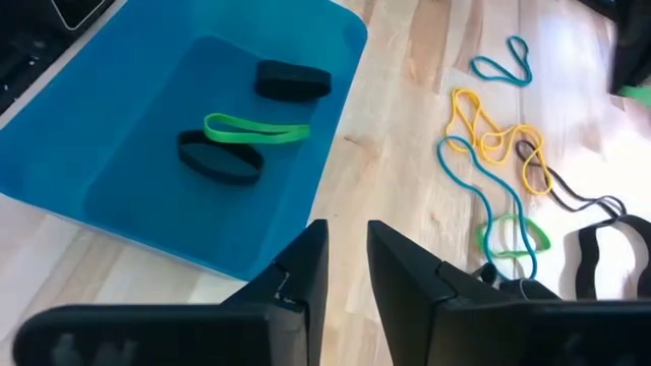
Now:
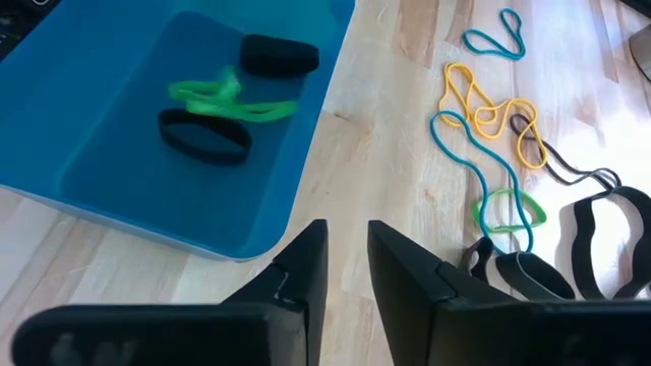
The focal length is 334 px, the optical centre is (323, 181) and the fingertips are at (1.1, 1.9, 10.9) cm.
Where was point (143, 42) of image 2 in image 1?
[166, 66]
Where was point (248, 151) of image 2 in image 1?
[260, 173]
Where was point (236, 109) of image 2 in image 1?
[251, 131]
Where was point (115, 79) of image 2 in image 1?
[137, 102]
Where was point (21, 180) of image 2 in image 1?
[46, 198]
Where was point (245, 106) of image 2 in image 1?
[259, 128]
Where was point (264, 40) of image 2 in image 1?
[279, 65]
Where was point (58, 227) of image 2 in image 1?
[77, 243]
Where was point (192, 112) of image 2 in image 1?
[209, 134]
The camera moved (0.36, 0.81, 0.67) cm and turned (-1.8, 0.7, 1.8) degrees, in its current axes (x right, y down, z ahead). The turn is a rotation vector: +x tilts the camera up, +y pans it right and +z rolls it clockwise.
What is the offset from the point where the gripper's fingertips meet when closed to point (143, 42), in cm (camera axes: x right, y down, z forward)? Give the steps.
Match in image 1: (166, 66)
Lens distortion: small
Corrected for the turn = (166, 66) rotated by (1.8, -0.7, -1.8) degrees = (155, 59)
Parallax in y = 59 - 42 = 17 px
Pixels from centre = 59 - 181 = -122 px
Depth = (focal length × move down - pixels from centre × move ahead) / parallax = (334 × 0.81 - (-122) × 0.67) / 17 = (270.54 - (-81.74)) / 17 = 352.28 / 17 = 20.7 cm
Right of the camera ≈ -11.3 cm
Down from the camera ≈ -8.8 cm
From the fingertips = (right, down, depth) - fingertips = (-11.3, -8.8, 20.7) - (1.1, 1.9, 10.9) = (-12.4, -10.7, 9.8) cm
If I closed now, would that point be between the fingertips? no
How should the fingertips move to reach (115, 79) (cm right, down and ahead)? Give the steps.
Match in image 1: (137, 102)
Lens distortion: small
Corrected for the turn = (137, 102) rotated by (1.8, -0.7, -1.8) degrees = (128, 96)
Parallax in y = 96 - 79 = 17 px
Pixels from centre = 96 - 181 = -85 px
Depth = (focal length × move down - pixels from centre × move ahead) / parallax = (334 × 0.81 - (-85) × 0.67) / 17 = (270.54 - (-56.95)) / 17 = 327.49 / 17 = 19.3 cm
Right of the camera ≈ -12.2 cm
Down from the camera ≈ -6.0 cm
From the fingertips = (right, down, depth) - fingertips = (-12.2, -6.0, 19.3) - (1.1, 1.9, 10.9) = (-13.3, -7.9, 8.4) cm
If I closed now, would that point be between the fingertips? no
